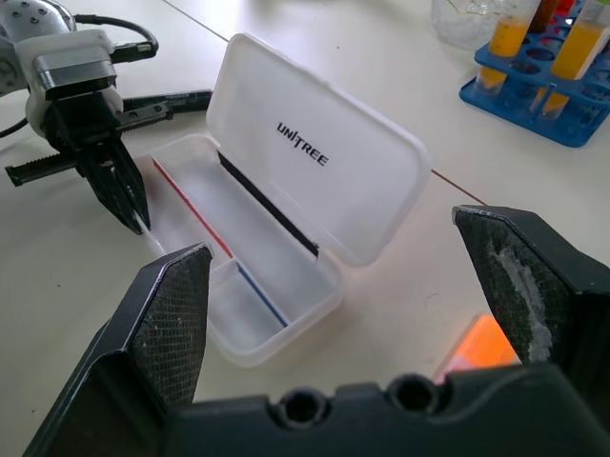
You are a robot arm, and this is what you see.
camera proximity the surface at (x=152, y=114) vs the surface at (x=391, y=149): surface at (x=391, y=149)
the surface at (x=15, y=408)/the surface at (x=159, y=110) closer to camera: surface at (x=15, y=408)
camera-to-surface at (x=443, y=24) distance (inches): 19.8
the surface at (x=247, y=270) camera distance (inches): 9.8
